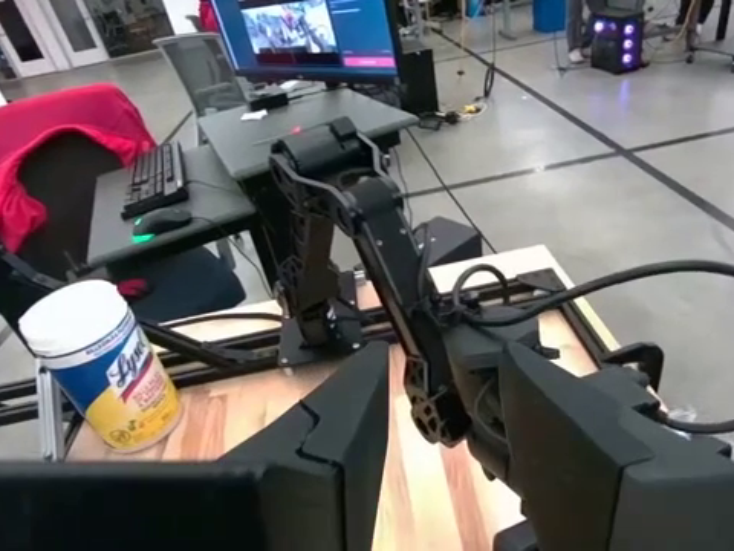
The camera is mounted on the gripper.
The surface at x=199, y=268 appears at a camera distance of 1.61 m.
As the crow flies, the surface at x=451, y=114 to the surface at x=546, y=198 is 1.53 m.
When the surface at x=451, y=114 and the surface at x=543, y=195 are compared by distance to the camera, the closer is the surface at x=543, y=195.
From the lens, the surface at x=546, y=198 is about 2.74 m away.
In this image, the depth of the surface at x=265, y=375 is roughly 0.74 m.
